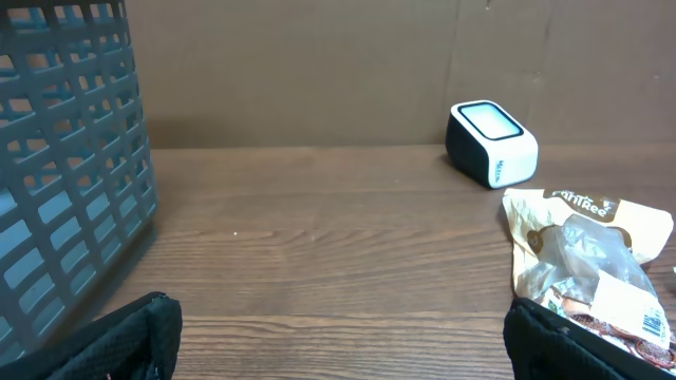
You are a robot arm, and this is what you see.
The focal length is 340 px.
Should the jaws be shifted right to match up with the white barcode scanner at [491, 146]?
yes
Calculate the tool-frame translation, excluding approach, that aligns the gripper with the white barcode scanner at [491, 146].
It's 20.4 centimetres to the right and 7.6 centimetres down in the gripper's frame.
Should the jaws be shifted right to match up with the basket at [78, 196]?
no
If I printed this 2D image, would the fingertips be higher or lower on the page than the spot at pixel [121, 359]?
In the 2D image, the fingertips appear higher than the spot at pixel [121, 359].
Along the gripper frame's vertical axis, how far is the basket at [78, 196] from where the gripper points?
In the gripper's own frame, the vertical correction needed to align with the basket at [78, 196] is 4.5 centimetres down.
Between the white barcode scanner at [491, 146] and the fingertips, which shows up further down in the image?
In the image, the fingertips appear further down.
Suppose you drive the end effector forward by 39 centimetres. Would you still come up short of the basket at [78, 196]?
no
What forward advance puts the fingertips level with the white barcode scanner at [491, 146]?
36.7 centimetres from the fingertips.
